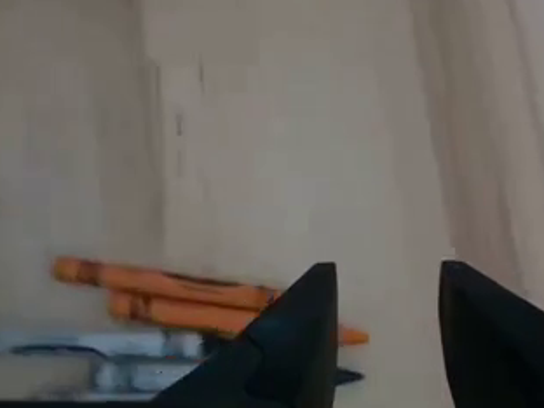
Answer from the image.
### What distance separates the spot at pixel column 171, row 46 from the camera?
Approximately 0.228 meters

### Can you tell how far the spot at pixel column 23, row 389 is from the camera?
Approximately 0.197 meters

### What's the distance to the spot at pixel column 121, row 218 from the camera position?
Approximately 0.212 meters

